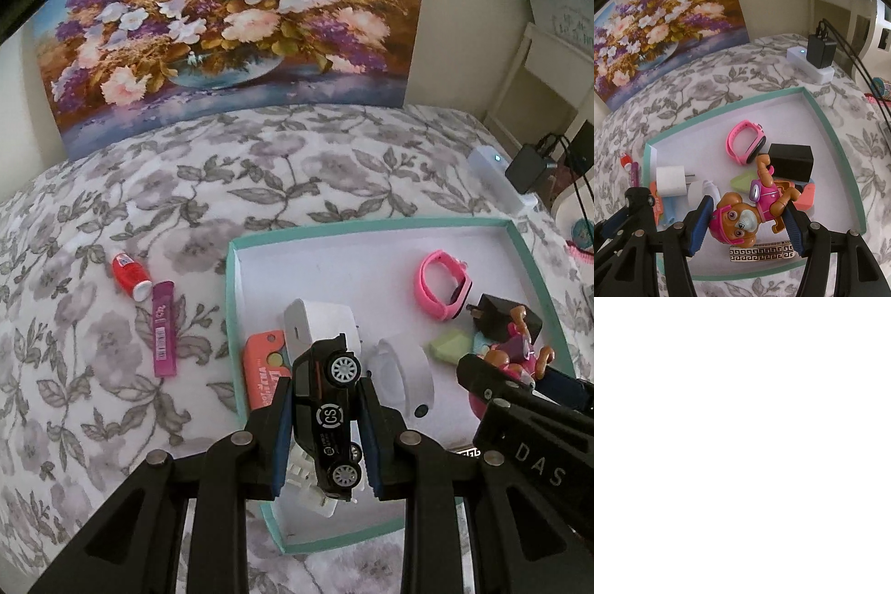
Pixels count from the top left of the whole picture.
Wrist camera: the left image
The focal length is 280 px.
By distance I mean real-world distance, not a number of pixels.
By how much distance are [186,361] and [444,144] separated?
43.5 centimetres

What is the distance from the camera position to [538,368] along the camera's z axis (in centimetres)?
12.5

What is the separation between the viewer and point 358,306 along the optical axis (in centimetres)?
22.1

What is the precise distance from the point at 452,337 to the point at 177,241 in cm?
26.1

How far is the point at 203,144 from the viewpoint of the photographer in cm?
32.0

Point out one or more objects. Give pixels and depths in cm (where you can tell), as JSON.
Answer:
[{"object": "flat packet", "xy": [163, 329], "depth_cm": 20.6}, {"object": "bed", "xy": [95, 366], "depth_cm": 20.2}, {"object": "small bottle", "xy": [130, 275], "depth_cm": 21.7}, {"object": "painting", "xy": [232, 60]}]

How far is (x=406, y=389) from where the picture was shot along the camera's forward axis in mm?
150

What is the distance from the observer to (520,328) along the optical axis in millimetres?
140

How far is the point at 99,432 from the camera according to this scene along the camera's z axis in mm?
177

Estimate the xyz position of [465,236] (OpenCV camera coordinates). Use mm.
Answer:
(174, -67, 252)

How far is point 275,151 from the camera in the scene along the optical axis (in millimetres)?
308

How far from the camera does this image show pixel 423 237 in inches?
9.78

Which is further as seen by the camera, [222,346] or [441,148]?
[441,148]

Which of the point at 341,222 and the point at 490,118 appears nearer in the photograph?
the point at 341,222

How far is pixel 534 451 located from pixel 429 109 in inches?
21.35

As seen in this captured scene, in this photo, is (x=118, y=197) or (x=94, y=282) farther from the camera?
(x=118, y=197)

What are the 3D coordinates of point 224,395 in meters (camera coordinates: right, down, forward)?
(-0.055, 0.072, 0.195)

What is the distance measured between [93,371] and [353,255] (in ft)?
0.851
